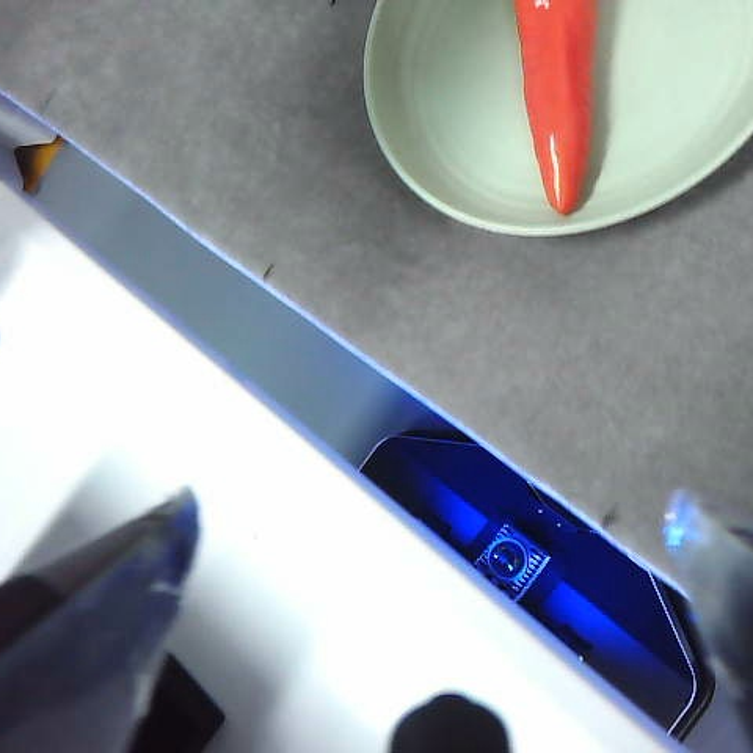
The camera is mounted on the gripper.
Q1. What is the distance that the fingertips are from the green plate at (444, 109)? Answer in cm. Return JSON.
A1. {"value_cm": 27.6}

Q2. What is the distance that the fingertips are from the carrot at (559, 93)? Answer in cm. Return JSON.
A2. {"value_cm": 23.4}

